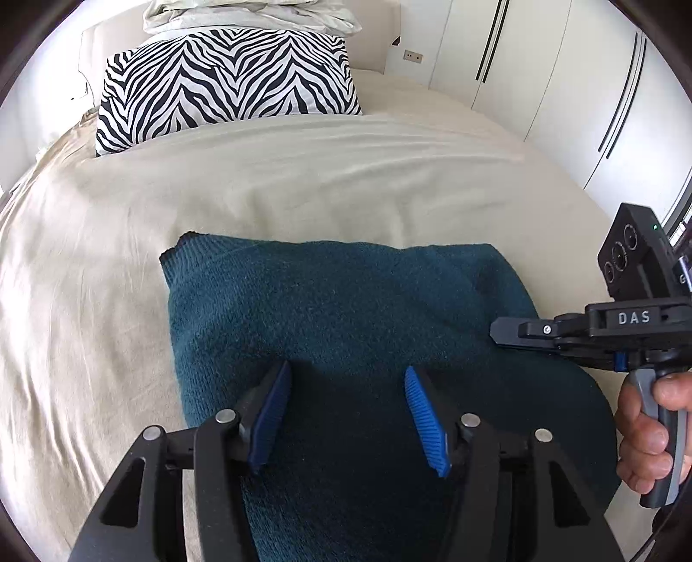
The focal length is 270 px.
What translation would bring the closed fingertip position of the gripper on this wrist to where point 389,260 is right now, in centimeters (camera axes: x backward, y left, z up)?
(-2.5, -2.5, 5.8)

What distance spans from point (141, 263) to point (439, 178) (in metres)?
0.340

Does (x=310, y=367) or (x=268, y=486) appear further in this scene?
(x=310, y=367)

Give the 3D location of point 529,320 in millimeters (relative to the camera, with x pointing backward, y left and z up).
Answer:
(-136, -112, -13)

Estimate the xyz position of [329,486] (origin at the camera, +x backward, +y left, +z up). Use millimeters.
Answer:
(-80, 7, -69)

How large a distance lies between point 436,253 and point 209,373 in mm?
150

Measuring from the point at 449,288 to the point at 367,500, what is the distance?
0.122m

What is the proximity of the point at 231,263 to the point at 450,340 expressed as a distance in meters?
0.124

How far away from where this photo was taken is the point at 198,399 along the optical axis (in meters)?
0.093

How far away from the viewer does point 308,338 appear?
0.377 ft

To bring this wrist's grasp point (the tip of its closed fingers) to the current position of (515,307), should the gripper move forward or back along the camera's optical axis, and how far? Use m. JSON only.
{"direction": "forward", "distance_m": 0.033}

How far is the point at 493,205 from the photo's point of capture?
0.292m

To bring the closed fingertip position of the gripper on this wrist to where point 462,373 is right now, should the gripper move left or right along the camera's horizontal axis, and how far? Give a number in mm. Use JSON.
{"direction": "right", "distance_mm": 58}

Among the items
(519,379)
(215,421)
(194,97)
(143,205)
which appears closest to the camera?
(215,421)

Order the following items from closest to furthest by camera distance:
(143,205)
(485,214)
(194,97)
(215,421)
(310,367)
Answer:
(215,421) → (310,367) → (143,205) → (485,214) → (194,97)

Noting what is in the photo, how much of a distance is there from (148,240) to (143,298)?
60 millimetres

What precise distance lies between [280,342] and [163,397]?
86 millimetres

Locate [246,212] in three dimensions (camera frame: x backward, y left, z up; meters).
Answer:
(-0.208, 0.087, 0.075)

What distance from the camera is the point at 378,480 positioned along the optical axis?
0.083 metres

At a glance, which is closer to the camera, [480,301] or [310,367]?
[310,367]

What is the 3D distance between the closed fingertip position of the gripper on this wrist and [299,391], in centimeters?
3.4

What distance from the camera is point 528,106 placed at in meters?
1.031

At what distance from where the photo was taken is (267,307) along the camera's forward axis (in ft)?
0.391

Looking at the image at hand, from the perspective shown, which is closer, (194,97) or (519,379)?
(519,379)

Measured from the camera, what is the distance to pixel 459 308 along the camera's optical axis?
5.73 inches

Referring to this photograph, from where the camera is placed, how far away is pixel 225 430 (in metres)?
0.066

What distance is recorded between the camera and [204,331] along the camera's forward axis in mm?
110
